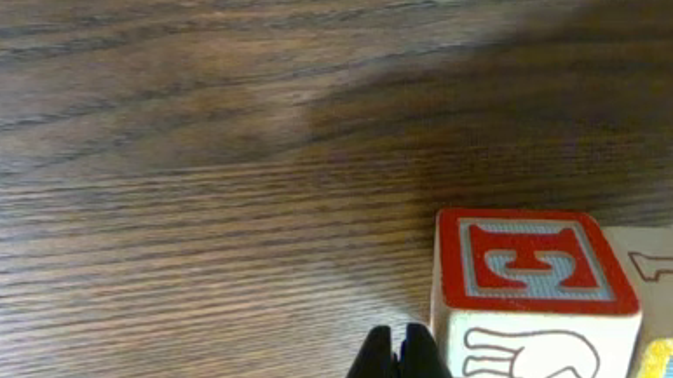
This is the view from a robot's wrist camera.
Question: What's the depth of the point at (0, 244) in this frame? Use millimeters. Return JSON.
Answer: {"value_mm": 95}

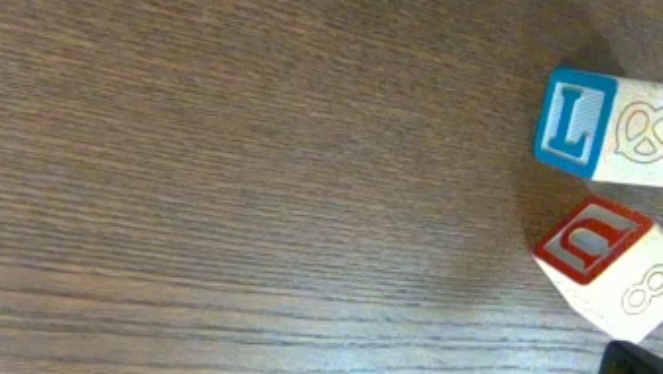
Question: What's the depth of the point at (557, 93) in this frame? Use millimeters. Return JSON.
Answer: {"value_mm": 206}

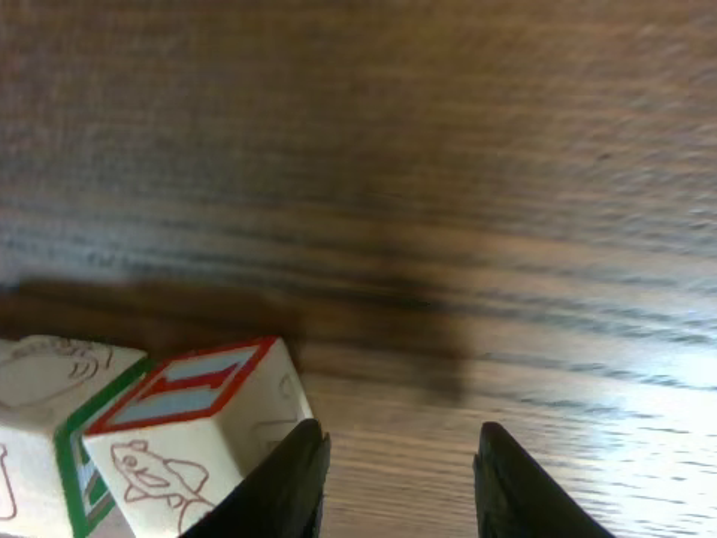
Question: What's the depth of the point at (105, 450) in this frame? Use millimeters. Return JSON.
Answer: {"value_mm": 93}

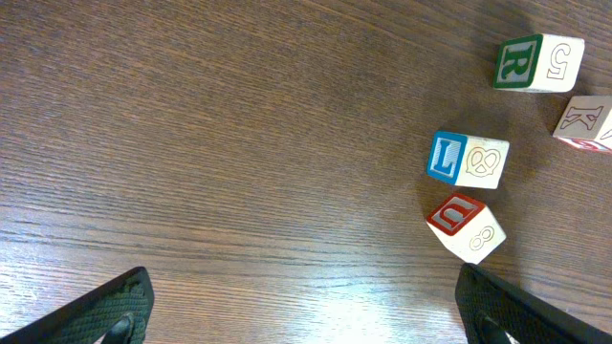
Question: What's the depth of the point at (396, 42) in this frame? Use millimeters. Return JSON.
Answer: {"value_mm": 186}

